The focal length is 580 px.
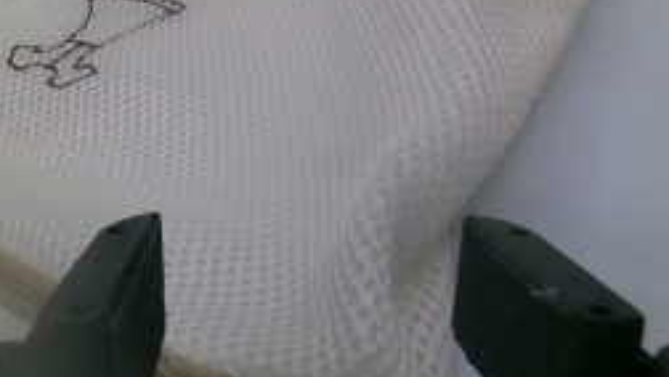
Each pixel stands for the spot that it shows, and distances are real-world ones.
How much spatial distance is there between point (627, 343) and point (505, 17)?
14.6cm

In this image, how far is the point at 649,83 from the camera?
0.699ft

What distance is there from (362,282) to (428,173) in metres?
0.04

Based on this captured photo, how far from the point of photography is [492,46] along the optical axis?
185 millimetres

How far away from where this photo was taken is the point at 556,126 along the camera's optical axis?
20.5 centimetres

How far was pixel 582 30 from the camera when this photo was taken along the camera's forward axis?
0.766 ft

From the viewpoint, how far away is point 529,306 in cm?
8.2

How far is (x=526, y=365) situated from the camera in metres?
0.08

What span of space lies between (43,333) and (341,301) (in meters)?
0.06

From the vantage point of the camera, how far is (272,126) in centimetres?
20.1

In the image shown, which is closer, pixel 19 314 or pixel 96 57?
pixel 19 314

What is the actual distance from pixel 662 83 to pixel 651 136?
0.03m

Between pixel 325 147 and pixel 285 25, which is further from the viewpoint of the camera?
pixel 285 25

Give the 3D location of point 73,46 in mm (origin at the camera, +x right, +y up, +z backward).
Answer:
(-112, 61, -238)

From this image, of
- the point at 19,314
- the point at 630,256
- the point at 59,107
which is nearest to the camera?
the point at 19,314

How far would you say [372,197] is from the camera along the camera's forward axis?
0.449ft

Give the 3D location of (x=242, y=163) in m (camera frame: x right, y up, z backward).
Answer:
(-0.031, 0.008, -0.190)

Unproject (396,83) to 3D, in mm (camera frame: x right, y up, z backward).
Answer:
(19, 33, -187)

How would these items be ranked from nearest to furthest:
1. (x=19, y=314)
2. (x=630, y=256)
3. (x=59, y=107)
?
(x=19, y=314) < (x=630, y=256) < (x=59, y=107)

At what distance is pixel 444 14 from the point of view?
196 mm

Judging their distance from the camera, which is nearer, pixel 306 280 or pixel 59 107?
pixel 306 280

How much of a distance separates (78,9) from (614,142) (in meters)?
0.23

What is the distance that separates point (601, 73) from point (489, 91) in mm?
69
